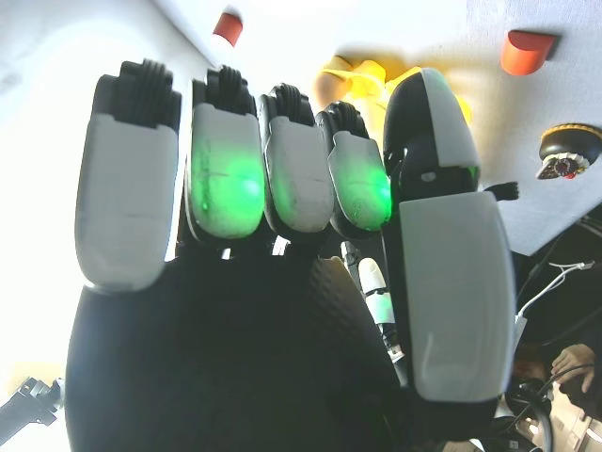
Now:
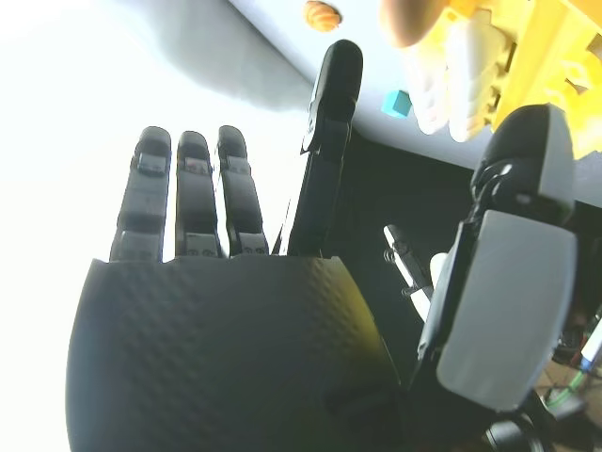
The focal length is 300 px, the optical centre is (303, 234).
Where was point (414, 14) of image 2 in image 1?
[328, 94]
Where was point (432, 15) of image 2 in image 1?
[338, 95]
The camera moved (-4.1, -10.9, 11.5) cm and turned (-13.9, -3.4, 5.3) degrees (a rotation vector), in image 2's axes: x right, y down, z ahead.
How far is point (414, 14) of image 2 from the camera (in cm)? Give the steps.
Match in image 1: (328, 94)
Lens distortion: too large to triangulate
Depth by eye ≈ 18.1 cm
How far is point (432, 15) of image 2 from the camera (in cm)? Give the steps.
Match in image 1: (338, 95)
Lens distortion: too large to triangulate
Depth by eye ≈ 18.5 cm
